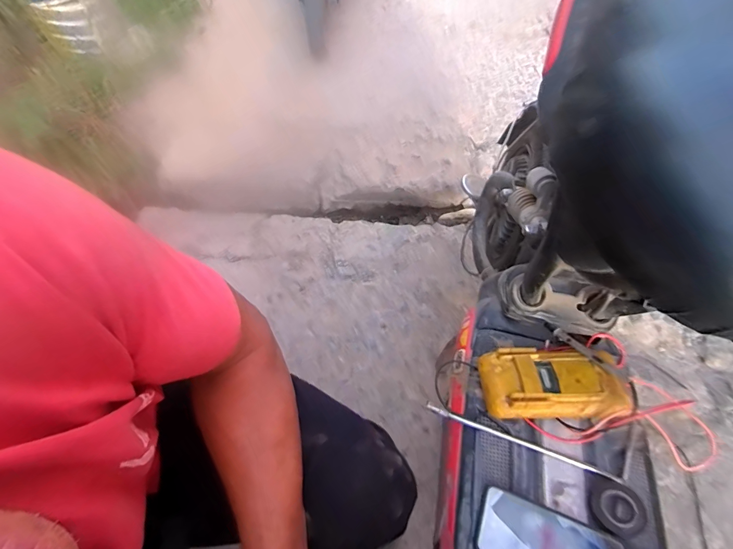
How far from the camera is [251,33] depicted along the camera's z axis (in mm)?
1923

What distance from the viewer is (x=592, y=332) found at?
0.58 meters

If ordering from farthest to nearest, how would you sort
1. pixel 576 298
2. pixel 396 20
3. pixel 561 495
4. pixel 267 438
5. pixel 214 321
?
1. pixel 396 20
2. pixel 576 298
3. pixel 561 495
4. pixel 267 438
5. pixel 214 321

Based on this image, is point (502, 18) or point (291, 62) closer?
point (291, 62)

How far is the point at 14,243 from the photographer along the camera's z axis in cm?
14.4

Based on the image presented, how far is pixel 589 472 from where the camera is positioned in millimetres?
484

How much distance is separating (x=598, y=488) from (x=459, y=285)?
2.199 ft

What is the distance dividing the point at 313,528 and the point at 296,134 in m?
1.25

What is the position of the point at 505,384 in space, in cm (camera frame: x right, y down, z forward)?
(18.5, 14.7, 49.2)

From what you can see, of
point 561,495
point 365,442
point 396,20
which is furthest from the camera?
point 396,20

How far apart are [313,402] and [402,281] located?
738 millimetres

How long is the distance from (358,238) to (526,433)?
29.03 inches

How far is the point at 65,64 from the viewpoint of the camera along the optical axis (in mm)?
1349

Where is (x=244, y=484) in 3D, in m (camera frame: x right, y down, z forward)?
(-0.105, 0.181, 0.318)

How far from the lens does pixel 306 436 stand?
0.37m

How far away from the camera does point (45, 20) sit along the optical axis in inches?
49.40

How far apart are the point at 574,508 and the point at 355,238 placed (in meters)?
0.83

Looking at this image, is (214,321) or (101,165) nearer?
(214,321)

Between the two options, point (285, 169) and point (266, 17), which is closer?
point (285, 169)

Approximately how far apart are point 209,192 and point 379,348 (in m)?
0.76

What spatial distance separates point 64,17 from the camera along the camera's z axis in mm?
1281

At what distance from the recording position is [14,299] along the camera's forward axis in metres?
0.14

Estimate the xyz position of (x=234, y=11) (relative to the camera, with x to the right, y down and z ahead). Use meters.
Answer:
(-0.695, -1.383, 1.932)
